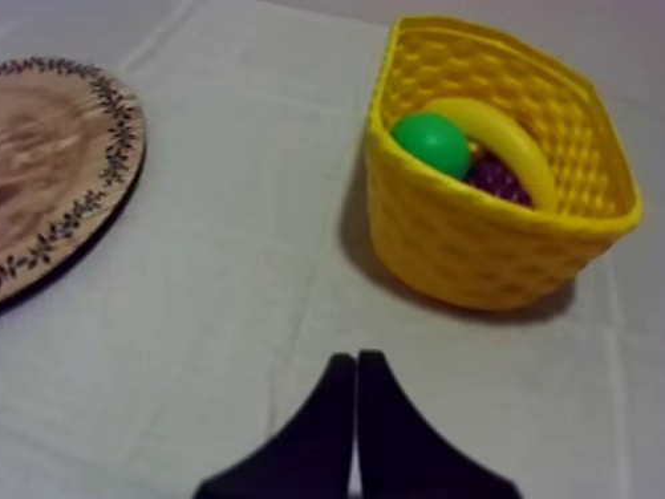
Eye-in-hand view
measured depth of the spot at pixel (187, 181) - 14.1in
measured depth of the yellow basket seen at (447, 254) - 11.0in
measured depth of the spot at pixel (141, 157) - 13.7in
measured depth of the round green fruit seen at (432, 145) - 13.1in
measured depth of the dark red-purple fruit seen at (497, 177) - 14.0in
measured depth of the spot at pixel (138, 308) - 11.2in
